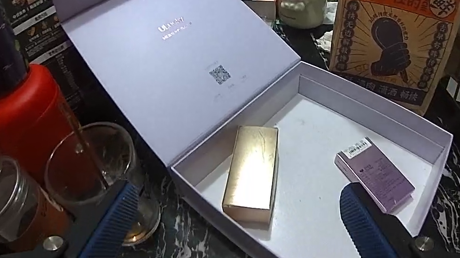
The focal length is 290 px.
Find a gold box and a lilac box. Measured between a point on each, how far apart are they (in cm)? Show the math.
Gold box: at (251, 174), depth ≈ 27.2 cm
Lilac box: at (416, 185), depth ≈ 27.8 cm
Difference in the image plane ≈ 19.5 cm
Depth difference = 27.8 − 27.2 = 0.6 cm
Total distance = √(difference in the image plane² + depth difference²) = √(19.5² + 0.6²) = 19.5 cm
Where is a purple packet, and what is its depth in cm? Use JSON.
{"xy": [374, 178], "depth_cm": 27.7}
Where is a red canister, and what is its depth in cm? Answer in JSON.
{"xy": [21, 115], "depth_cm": 21.3}
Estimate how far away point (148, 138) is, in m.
0.270
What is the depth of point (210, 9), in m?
0.363
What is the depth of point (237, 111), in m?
0.312
